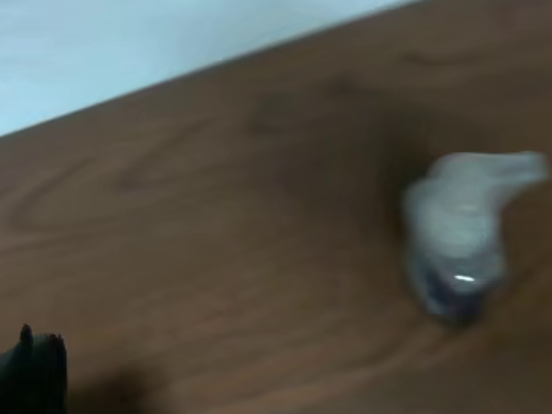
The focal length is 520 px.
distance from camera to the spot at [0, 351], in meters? The spot at [0, 351] sits about 0.449 m away.
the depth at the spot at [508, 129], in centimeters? About 44.8 cm.
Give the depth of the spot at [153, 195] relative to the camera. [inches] It's 19.2 in away.
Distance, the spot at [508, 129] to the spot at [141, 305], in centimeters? About 35.6 cm apart.
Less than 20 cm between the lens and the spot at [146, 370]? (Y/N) N.
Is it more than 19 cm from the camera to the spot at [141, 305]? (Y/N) Y.
